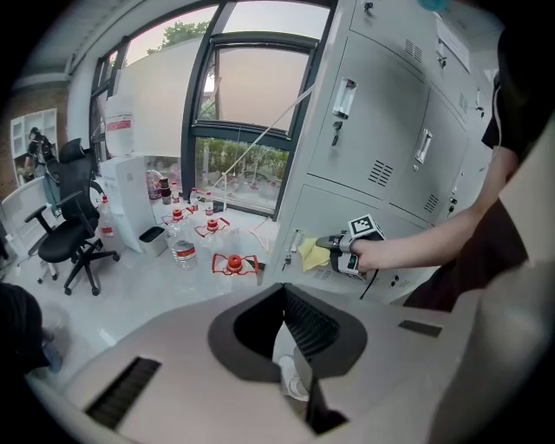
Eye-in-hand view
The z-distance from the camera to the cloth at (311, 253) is 0.418 meters.
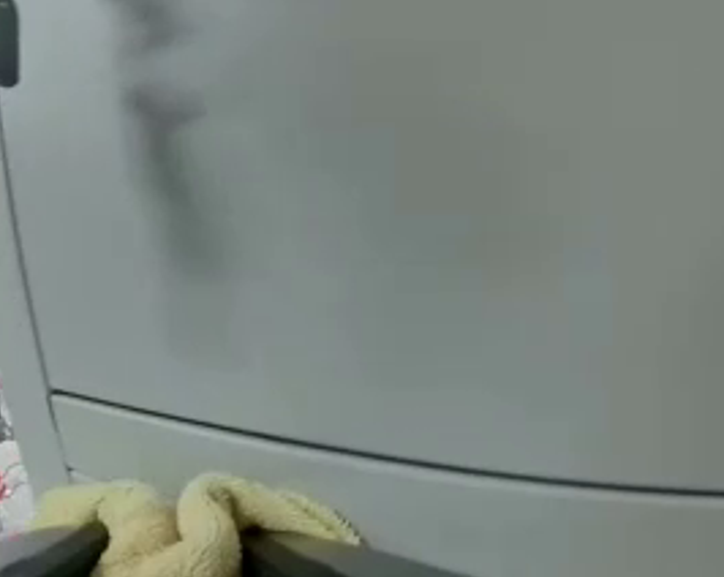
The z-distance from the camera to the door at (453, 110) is 0.075 meters.
